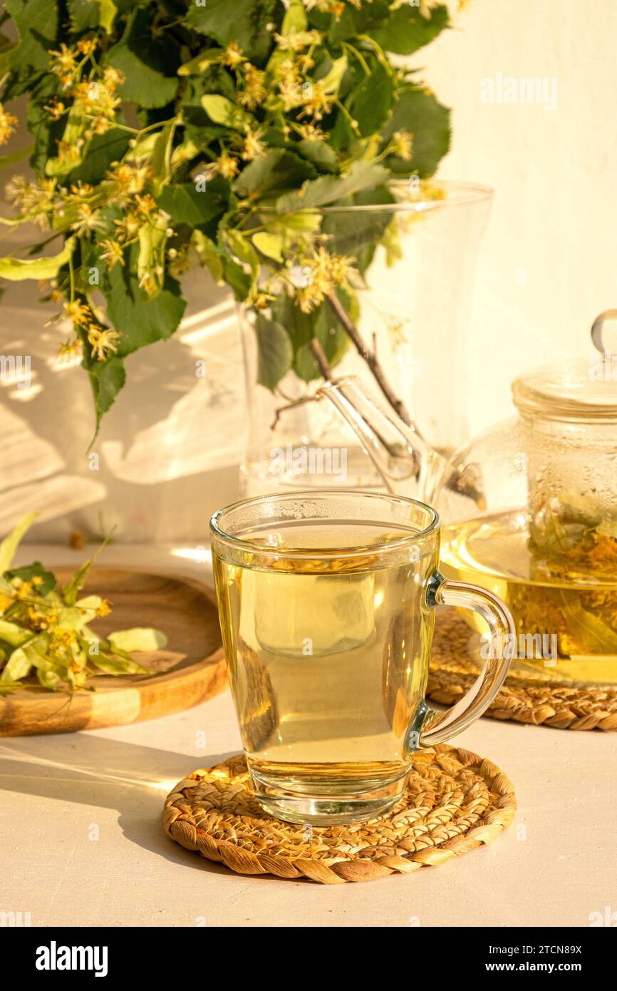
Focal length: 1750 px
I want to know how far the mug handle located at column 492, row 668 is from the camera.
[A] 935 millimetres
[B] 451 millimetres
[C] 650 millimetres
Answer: [C]
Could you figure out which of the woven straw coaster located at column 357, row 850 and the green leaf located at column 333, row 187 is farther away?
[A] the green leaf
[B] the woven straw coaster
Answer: [A]
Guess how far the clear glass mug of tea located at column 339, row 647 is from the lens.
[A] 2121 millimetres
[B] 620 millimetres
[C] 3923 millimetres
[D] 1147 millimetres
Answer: [B]
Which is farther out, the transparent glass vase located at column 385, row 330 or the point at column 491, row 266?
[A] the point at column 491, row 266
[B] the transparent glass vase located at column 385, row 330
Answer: [A]
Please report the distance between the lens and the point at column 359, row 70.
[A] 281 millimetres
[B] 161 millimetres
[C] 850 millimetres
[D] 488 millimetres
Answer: [C]
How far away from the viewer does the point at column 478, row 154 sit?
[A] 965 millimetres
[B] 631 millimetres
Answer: [A]
